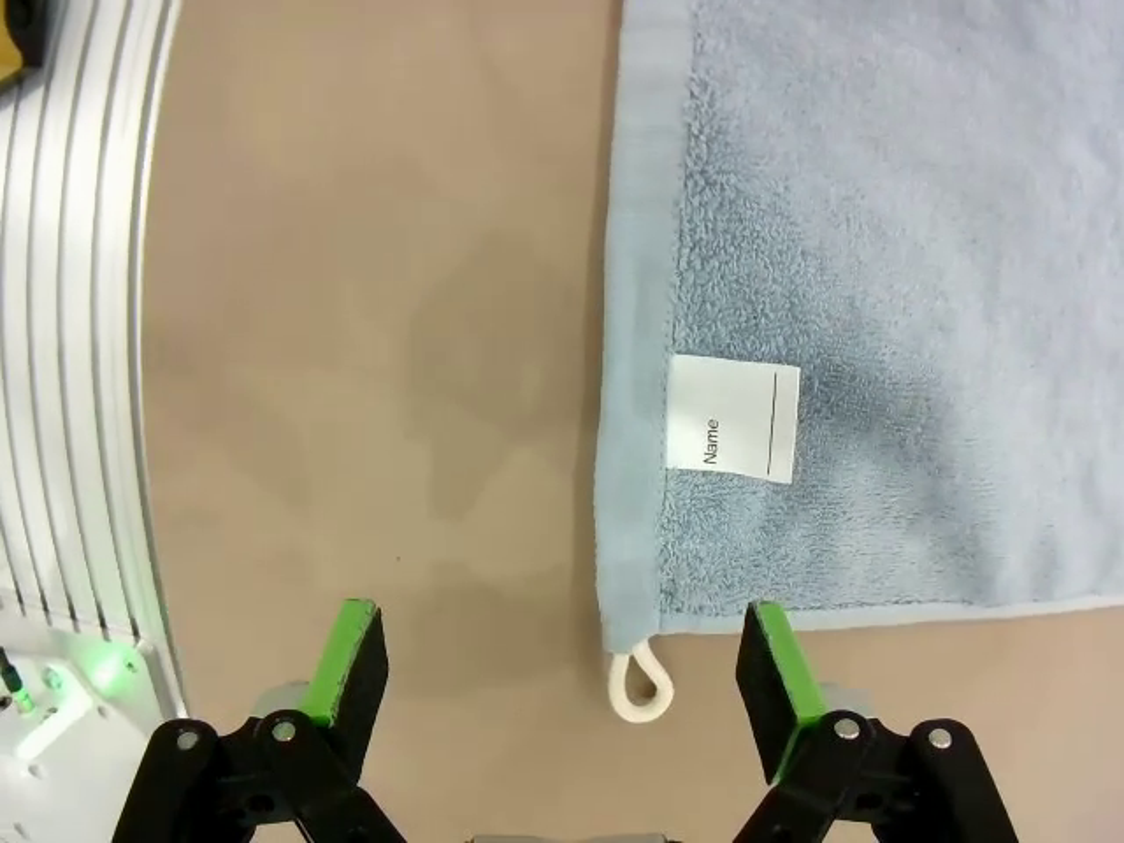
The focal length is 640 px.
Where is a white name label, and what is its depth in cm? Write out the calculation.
Pixel: (736, 420)
Edge pixels: (725, 473), (737, 360)
Size in pixels = √((737 - 725)² + (473 - 360)²) = 114 px
Physical size ≈ 3.1 cm
Distance from the camera = focal length · physical size / size in pixels = 640 · 3.1 / 114 = 17.4 cm
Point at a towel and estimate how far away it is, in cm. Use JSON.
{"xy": [879, 264], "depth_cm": 15.5}
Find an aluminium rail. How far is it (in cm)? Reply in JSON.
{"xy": [79, 317], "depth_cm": 28.4}
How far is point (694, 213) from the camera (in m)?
0.15
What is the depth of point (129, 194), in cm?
26.9
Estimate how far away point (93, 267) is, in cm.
27.8
